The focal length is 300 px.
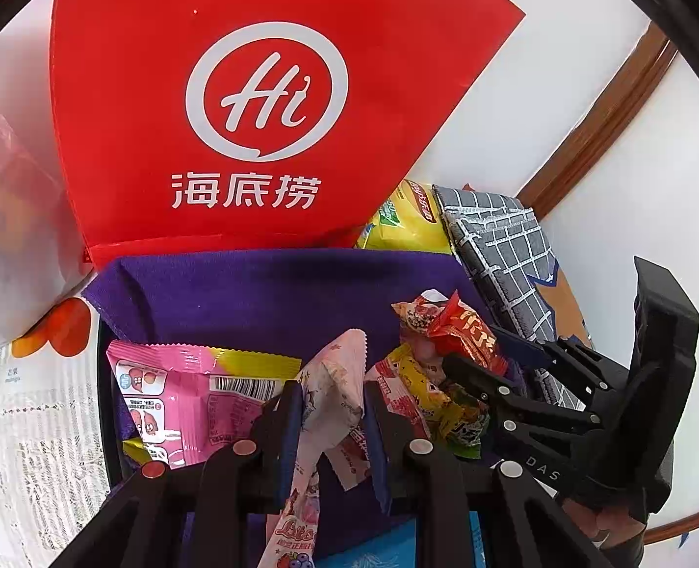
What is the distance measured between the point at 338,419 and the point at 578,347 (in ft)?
0.64

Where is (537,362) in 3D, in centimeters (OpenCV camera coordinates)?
(13.9, 5.3, 18.4)

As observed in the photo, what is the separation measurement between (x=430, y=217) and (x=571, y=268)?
400mm

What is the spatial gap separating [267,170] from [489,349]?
0.602 ft

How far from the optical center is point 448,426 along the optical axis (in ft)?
0.54

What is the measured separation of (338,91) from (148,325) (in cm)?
19.0

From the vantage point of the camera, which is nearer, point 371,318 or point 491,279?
point 371,318

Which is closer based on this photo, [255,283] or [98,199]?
[98,199]

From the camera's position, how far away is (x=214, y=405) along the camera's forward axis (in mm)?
121

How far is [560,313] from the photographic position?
39.2cm

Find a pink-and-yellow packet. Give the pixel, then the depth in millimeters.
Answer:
(179, 404), 112 millimeters

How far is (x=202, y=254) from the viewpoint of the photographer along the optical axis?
0.19m

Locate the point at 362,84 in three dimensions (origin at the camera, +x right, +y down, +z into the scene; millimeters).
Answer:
(9, -109, 137)

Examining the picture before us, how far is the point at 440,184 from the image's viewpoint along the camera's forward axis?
0.43m

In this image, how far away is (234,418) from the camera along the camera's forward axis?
4.97 inches

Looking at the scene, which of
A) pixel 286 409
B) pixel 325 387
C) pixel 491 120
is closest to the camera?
pixel 286 409

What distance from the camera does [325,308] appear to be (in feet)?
0.82

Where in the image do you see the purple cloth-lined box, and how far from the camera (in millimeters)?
(263,292), 229 millimeters

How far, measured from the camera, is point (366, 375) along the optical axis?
0.19 meters

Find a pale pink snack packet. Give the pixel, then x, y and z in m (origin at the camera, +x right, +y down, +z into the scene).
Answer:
(331, 395), at (-0.007, 0.043, 0.111)
